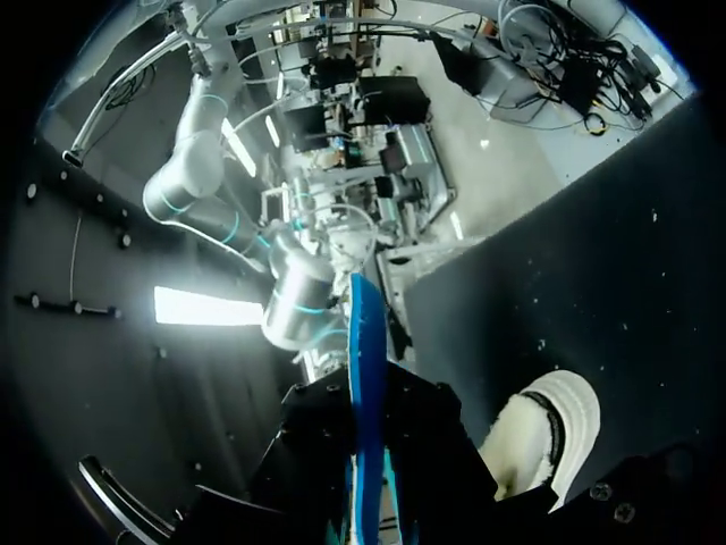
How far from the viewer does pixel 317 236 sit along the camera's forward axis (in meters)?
2.008

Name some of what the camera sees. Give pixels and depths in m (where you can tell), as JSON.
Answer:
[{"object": "shoe", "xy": [550, 421], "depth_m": 0.095}, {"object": "insole", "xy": [361, 342]}]

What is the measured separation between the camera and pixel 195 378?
2.282 meters

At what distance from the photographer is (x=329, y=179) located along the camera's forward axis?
1940 mm

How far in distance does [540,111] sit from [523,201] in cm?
45.2

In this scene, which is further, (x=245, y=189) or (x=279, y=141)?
(x=279, y=141)

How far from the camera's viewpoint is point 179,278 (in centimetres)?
234.3

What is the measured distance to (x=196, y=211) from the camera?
389 mm

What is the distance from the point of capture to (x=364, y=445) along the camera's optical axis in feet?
0.241

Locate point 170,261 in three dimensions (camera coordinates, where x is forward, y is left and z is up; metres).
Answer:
(2.189, 2.419, 0.209)

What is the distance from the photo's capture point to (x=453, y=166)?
1511mm

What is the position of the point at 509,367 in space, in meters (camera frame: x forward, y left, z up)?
(0.209, -0.149, -0.093)

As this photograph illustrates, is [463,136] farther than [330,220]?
No

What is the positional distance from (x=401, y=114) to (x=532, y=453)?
2.120m

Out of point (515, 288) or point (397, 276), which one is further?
point (397, 276)

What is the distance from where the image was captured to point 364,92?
1478mm

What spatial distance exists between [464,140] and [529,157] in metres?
0.602

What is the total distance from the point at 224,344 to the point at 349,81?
4.481 meters
